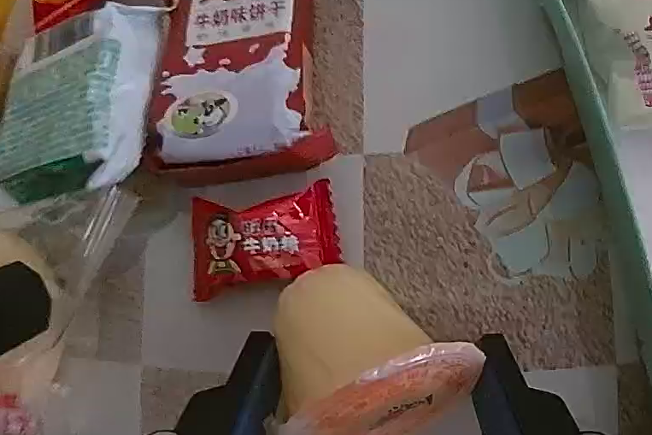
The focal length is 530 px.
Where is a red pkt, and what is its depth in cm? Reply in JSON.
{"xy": [277, 238], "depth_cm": 13.0}
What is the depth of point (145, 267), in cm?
14.5
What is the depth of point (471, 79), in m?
0.15
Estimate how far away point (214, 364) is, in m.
0.13
